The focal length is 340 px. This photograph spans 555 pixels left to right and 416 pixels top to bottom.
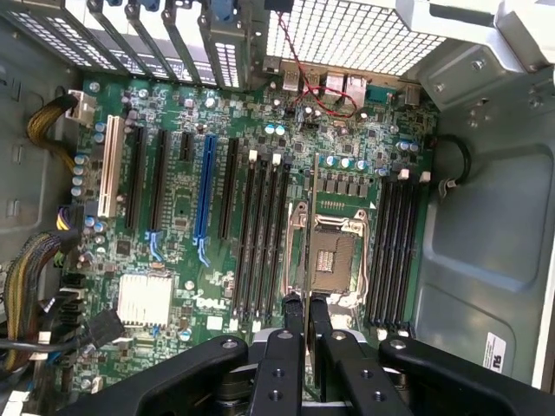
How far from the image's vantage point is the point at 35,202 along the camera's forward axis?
0.262 meters

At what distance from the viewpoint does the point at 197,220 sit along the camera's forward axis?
30.0cm

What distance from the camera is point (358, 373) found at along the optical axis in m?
0.085

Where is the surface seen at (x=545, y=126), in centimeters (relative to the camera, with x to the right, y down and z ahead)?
(15.4, -4.9, 19.4)

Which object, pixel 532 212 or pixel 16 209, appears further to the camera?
pixel 16 209

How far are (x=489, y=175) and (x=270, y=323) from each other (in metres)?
0.217

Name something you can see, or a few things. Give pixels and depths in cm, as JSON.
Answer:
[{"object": "white barcode sticker", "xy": [500, 347], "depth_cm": 21.4}]

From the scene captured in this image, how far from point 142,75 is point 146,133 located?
0.050m

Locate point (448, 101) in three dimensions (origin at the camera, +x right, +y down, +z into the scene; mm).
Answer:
(129, -83, 255)

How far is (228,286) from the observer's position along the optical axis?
313mm

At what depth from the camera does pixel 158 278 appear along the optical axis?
302 mm

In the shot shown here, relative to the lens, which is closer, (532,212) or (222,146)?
(532,212)

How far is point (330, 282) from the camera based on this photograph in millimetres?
317

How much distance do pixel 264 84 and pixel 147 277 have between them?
0.663ft

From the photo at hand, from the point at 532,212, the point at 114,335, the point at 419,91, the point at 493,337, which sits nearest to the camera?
the point at 532,212

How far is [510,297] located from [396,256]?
0.114 meters

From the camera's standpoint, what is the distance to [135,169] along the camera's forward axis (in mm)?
293

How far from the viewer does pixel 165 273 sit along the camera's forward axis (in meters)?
0.307
